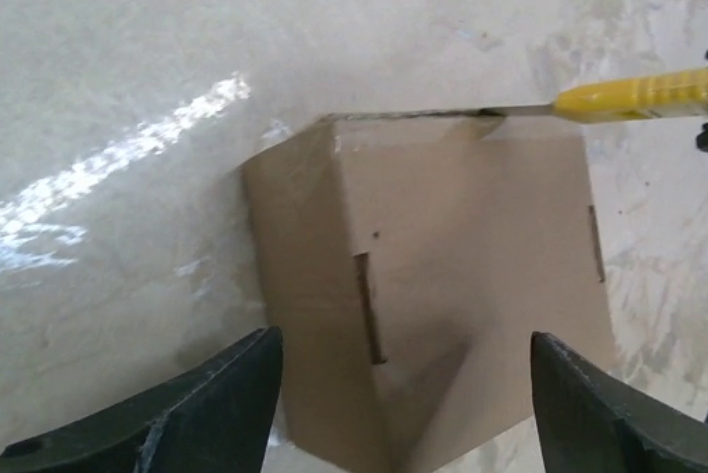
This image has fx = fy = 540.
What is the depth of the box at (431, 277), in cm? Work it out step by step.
True size ~ 10.0 cm
Edge pixels: (406, 117), (460, 454)
Size in pixels = sqrt((460 - 406)**2 + (454 - 117)**2) = 341 px
Depth = focal length * true size / size in pixels = 540 * 10.0 / 341 = 15.8 cm
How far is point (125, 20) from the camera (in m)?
0.162
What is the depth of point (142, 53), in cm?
16.5
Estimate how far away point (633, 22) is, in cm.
35.3
